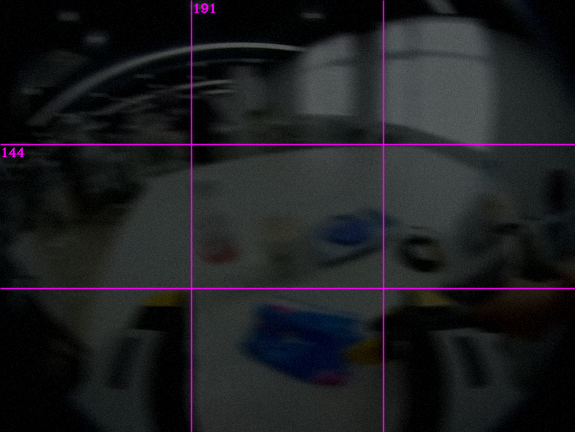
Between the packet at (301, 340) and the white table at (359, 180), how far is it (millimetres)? 607
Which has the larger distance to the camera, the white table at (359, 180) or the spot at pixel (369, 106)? spot at pixel (369, 106)
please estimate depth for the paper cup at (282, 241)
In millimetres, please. 257
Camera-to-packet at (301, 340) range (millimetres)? 183
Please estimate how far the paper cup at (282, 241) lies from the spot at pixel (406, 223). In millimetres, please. 343
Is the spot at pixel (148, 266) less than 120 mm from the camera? No
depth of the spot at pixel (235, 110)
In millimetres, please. 4717
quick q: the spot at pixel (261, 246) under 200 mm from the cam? No
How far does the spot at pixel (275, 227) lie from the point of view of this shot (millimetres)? 286
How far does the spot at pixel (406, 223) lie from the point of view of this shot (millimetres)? 424
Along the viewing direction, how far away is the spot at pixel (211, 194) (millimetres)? 206
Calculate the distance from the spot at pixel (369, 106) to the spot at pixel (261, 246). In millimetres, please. 3031
